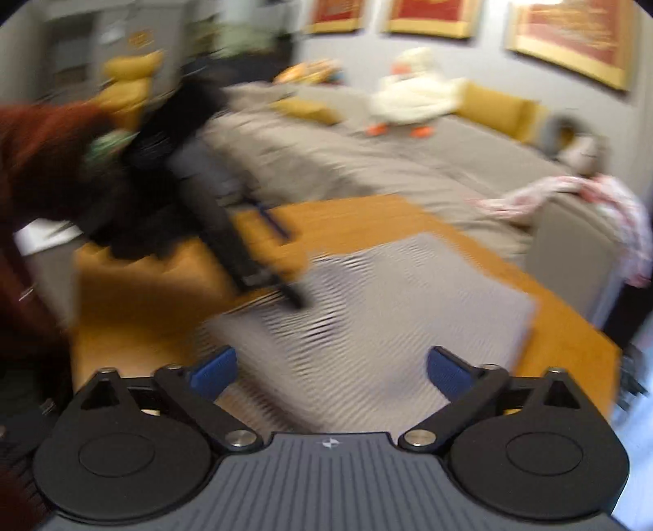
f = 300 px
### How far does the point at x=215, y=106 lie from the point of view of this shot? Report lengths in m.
0.157 meters

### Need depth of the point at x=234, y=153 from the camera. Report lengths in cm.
171.6 centimeters

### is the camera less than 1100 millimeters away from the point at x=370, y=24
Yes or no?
No

